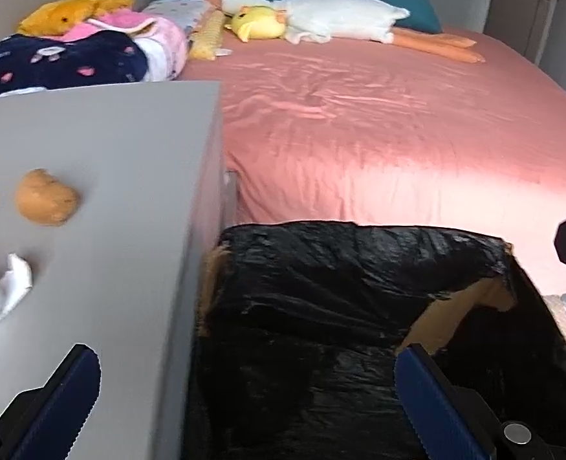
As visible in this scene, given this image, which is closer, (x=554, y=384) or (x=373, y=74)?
(x=554, y=384)

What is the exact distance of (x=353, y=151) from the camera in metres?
0.861

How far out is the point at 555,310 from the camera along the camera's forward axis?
3.630ft

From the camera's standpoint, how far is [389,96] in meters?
1.082

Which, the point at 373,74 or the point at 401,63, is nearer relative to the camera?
the point at 373,74

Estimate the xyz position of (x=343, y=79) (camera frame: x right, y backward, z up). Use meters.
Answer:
(0.189, -1.143, 0.457)

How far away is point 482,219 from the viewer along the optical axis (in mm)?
899

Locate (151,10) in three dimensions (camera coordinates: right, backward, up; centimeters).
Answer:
(-50.1, -134.6, 87.8)

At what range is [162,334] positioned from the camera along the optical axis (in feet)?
0.633

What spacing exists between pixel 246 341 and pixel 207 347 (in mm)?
104

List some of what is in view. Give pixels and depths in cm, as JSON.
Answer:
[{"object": "black liner", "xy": [345, 285], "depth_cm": 40.8}, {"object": "grey table", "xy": [91, 144], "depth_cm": 31.5}, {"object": "pink sheet", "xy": [409, 129], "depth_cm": 95.4}]

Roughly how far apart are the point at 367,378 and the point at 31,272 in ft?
1.335

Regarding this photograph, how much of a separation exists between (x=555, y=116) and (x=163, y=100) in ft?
4.564

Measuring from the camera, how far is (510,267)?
36.1 cm

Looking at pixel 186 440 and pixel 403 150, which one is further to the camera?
pixel 403 150

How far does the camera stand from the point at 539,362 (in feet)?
1.017

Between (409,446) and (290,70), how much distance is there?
3.500 ft

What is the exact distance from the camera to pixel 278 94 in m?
1.019
